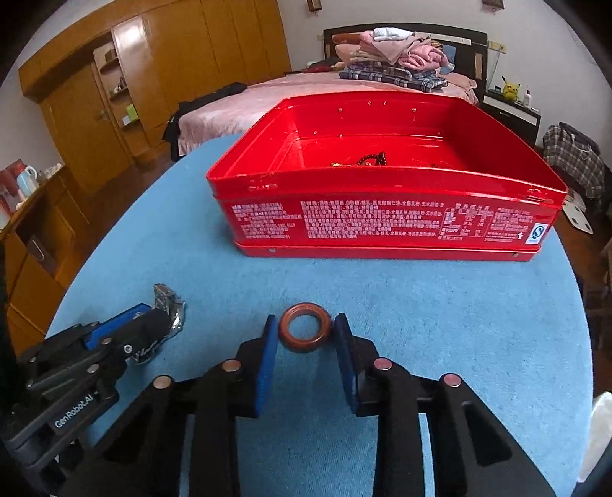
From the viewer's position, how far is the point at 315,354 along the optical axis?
0.117 meters

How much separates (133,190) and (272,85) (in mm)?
1673

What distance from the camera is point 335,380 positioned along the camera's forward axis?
107 mm

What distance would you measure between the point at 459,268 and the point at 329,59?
274.4 centimetres

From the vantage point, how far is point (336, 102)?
0.838ft

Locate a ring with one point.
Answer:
(305, 324)

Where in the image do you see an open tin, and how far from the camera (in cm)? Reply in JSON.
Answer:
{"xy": [383, 218], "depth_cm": 12.3}

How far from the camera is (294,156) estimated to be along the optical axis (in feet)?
0.884

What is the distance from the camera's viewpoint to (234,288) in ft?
0.509

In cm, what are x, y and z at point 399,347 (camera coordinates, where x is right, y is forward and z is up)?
(4.9, 11.1, -4.6)

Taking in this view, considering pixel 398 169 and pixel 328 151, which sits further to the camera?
pixel 328 151

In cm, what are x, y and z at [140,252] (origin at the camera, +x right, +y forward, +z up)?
(-17.7, 20.5, 0.9)

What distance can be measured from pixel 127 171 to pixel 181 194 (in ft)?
10.840

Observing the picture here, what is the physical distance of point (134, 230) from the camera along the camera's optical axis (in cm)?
23.7

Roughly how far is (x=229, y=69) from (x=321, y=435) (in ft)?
11.579

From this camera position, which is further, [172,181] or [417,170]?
[172,181]

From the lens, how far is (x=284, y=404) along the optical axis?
0.102 m

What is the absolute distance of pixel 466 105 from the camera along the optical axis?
0.193 meters

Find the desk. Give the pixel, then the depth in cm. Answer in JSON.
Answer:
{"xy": [421, 325], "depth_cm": 11.6}
